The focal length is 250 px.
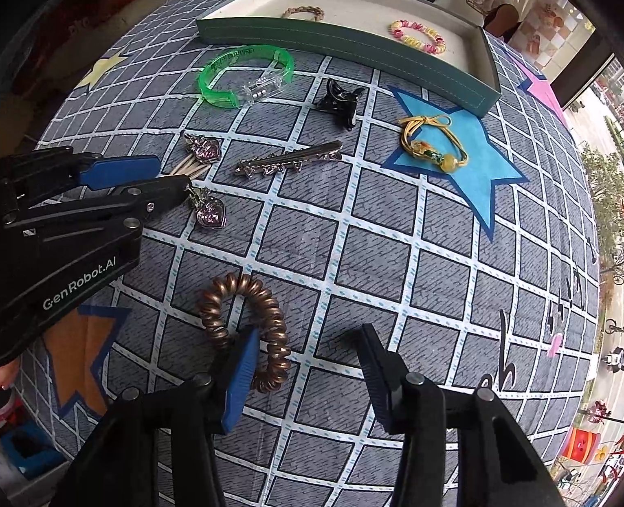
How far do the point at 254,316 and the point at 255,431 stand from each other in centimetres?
6.6

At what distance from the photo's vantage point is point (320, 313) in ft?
0.409

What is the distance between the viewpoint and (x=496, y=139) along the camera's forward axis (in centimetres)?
15.5

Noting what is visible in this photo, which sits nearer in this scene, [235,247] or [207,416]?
[207,416]

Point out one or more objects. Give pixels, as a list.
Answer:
- coil hair tie (248, 316)

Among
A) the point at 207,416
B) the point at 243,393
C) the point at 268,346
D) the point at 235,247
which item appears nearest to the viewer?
the point at 207,416

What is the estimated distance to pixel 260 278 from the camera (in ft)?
0.420

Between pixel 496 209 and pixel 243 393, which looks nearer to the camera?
pixel 243 393

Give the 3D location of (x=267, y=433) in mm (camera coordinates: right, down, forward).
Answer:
(-24, 98, 110)

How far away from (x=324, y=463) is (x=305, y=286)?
105mm

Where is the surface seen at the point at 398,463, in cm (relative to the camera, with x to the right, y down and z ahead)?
(5.4, 12.6, 10.5)

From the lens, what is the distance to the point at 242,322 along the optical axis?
123 mm

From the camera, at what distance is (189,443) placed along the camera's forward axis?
4.3 centimetres

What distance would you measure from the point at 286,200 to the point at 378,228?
53 millimetres

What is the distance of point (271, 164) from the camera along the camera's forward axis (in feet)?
0.453

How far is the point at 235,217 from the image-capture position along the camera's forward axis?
136 mm

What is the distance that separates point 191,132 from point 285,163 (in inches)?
3.15

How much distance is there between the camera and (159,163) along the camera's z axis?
14.1cm
